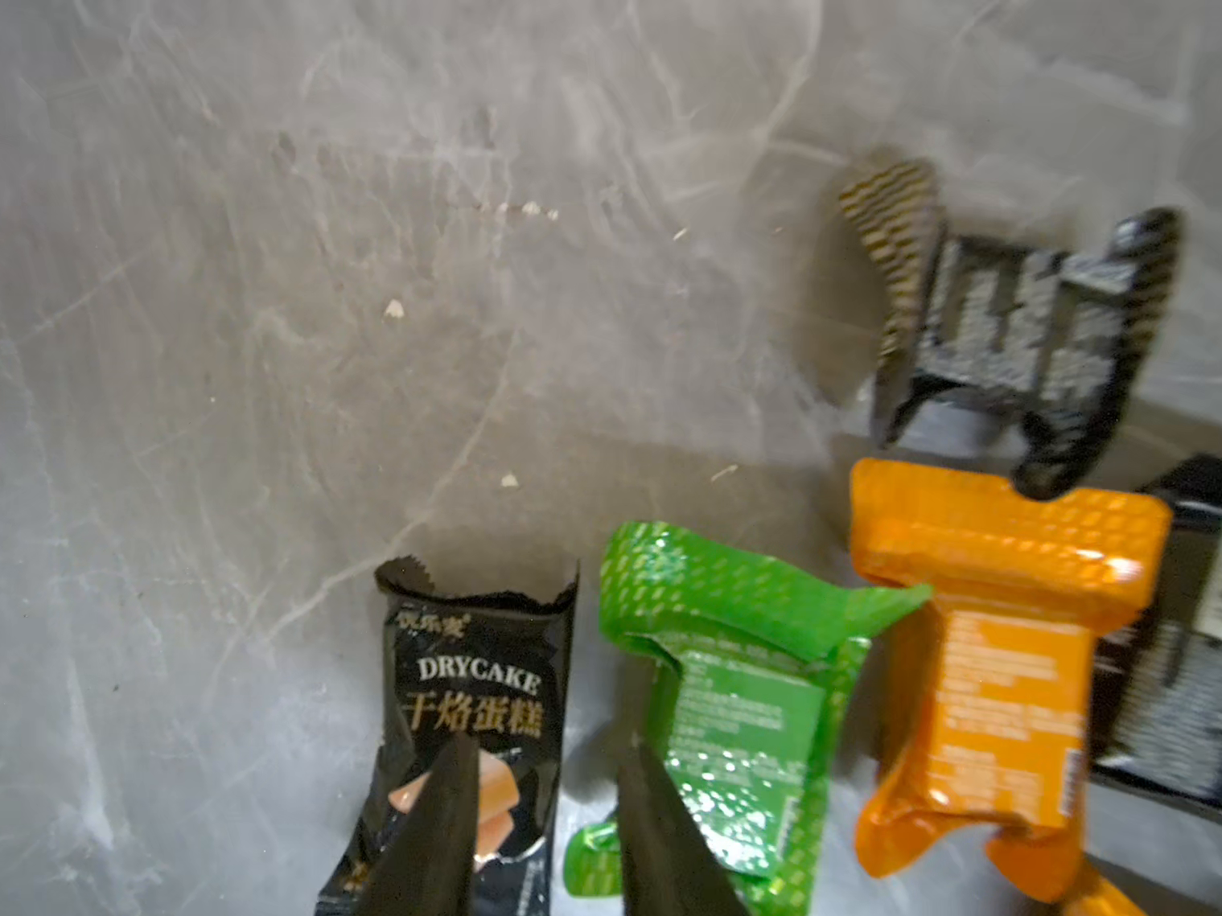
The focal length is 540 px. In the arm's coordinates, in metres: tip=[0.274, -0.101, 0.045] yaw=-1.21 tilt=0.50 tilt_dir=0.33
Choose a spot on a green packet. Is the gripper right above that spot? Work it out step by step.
Green packet: at (735, 696)
Where the gripper would land: (537, 710)
Gap right in the picture ≈ 0.044 m
Gap up in the picture ≈ 0.004 m
Picture right, in the arm's axes = (cos(yaw), sin(yaw)) = (cos(-1.21), sin(-1.21)) = (0.353, -0.936)
Picture up, in the arm's axes = (-sin(yaw), cos(yaw)) = (0.936, 0.353)
Move = gap right · picture right + gap up · picture up = 0.044 · (0.353, -0.936) + 0.004 · (0.936, 0.353) = (0.019, -0.040) m
New position = tip + move = (0.274, -0.101) + (0.019, -0.040) = (0.293, -0.141) m
Distance to move = √(0.019² + (-0.040)²) = 0.044 m
Lined up (within 0.02 m)? 0.044 ≥ 0.02, so no
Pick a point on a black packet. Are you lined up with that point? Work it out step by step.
Black packet: at (483, 696)
Where the gripper would land: (537, 710)
Gap right in the picture ≈ -0.012 m
Gap up in the picture ≈ 0.003 m
Picture right, in the arm's axes = (cos(yaw), sin(yaw)) = (cos(-1.21), sin(-1.21)) = (0.353, -0.936)
Picture up, in the arm's axes = (-sin(yaw), cos(yaw)) = (0.936, 0.353)
Move = gap right · picture right + gap up · picture up = -0.012 · (0.353, -0.936) + 0.003 · (0.936, 0.353) = (-0.001, 0.012) m
New position = tip + move = (0.274, -0.101) + (-0.001, 0.012) = (0.273, -0.089) m
Distance to move = √((-0.001)² + 0.012²) = 0.012 m
Lined up (within 0.02 m)? 0.012 < 0.02, so yes
